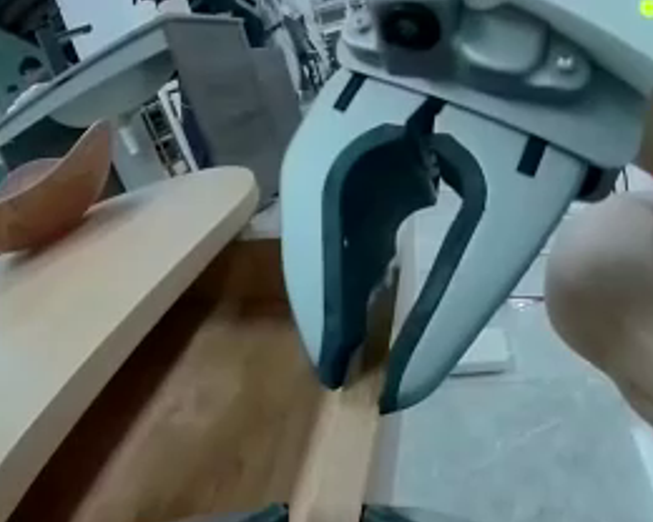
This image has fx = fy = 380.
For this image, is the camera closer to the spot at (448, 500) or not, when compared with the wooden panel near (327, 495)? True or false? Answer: false
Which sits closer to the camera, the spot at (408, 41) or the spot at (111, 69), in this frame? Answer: the spot at (408, 41)
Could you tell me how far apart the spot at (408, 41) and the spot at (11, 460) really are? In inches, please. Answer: 7.4 in
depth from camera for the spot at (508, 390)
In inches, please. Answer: 23.7 in
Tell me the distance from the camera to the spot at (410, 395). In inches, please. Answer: 4.5 in
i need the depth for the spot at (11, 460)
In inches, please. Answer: 3.8 in
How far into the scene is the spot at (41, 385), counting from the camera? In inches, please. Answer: 5.0 in
